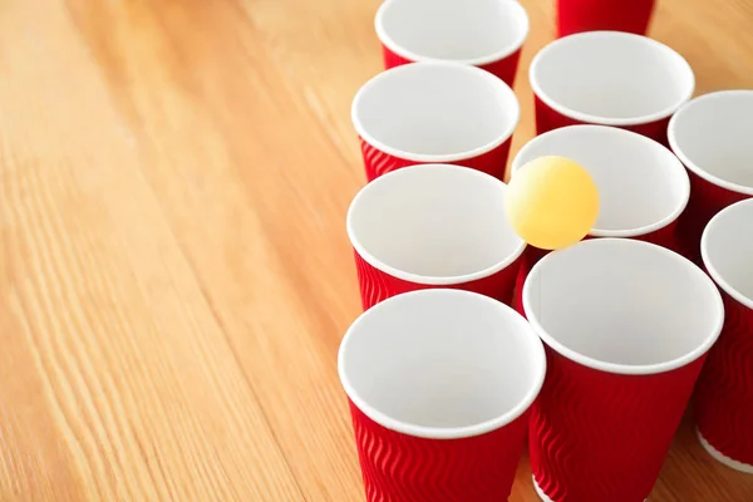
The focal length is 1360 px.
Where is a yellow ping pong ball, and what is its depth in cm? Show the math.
Position in the image: (551, 202)
Edge pixels: (507, 191), (598, 215)
Span in the image = sqrt((598 - 507)^2 + (215 - 191)^2) = 94 px
Actual span: about 3.9 cm
Distance from the camera = focal length * actual span / span in the image = 1360 * 3.9 / 94 = 56.4 cm
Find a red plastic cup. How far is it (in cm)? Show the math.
Position in the image: (619, 183)
Edge pixels: (515, 158), (687, 201)
Span in the image = sqrt((687 - 515)^2 + (201 - 158)^2) = 177 px
Actual span: about 8.6 cm
Distance from the camera = focal length * actual span / span in the image = 1360 * 8.6 / 177 = 66.1 cm
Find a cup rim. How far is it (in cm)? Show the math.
Position in the image: (443, 429)
Edge pixels: (338, 369), (541, 384)
Span in the image = sqrt((541 - 338)^2 + (384 - 369)^2) = 204 px
Actual span: about 7.9 cm
Distance from the camera = focal length * actual span / span in the image = 1360 * 7.9 / 204 = 52.7 cm
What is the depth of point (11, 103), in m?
0.829
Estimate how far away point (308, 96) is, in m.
0.815
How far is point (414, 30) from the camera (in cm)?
76.4
